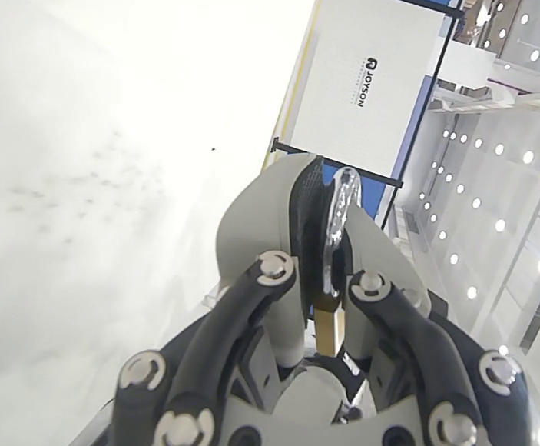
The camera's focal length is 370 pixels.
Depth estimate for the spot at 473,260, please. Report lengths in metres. 7.73 meters
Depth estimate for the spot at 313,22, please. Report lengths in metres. 2.83 meters
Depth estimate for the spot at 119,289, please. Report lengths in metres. 0.34 meters
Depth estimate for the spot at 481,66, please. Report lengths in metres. 6.82 meters
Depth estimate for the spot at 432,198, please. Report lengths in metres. 9.15 meters
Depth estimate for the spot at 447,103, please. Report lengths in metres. 8.25 meters
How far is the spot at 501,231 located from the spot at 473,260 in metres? 0.97 meters
